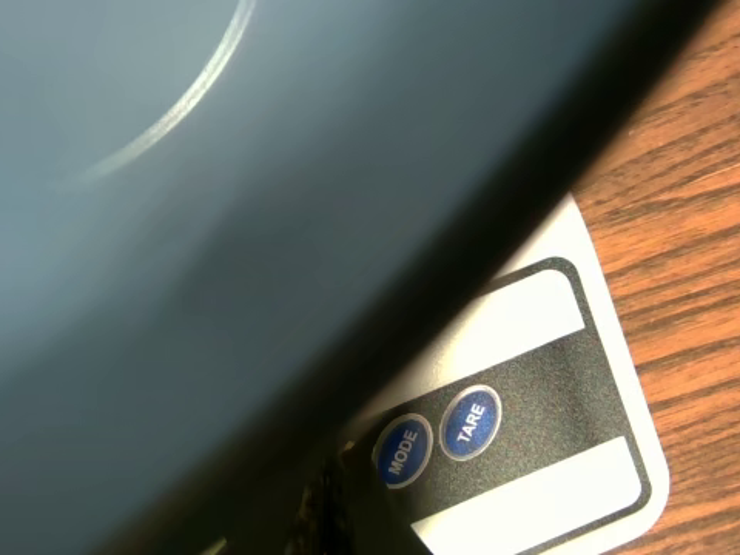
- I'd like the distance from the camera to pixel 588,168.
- 119 mm
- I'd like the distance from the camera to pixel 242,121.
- 116 mm
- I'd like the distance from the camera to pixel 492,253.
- 103 mm
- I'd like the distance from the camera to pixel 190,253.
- 114 mm
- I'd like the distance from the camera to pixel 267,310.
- 113 mm
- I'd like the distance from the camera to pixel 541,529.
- 103 mm
